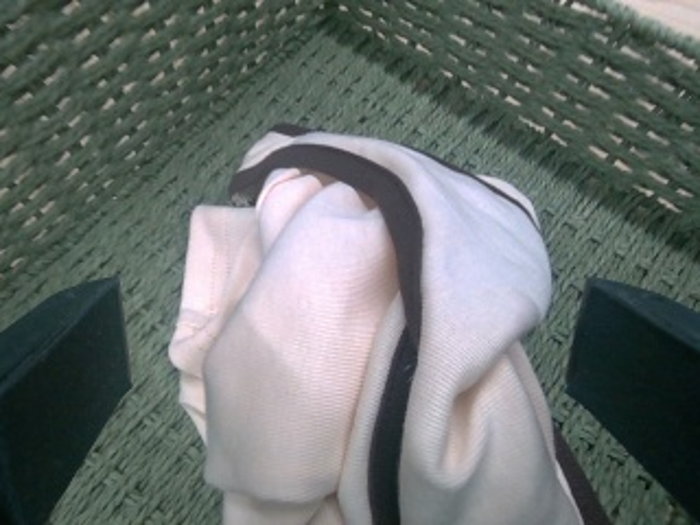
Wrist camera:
Input: distance from camera to the bunched cream garment near (366,329)? Roughly is fine.
Output: 11 centimeters
Input: distance from camera to the spot at (397,108)? Roughly is fine.
Output: 24 centimeters
Input: distance from camera to the spot at (281,287)? Roughly is fine.
Output: 11 centimeters
Input: distance from camera to the spot at (331,355)? Roughly is fine.
Output: 10 centimeters
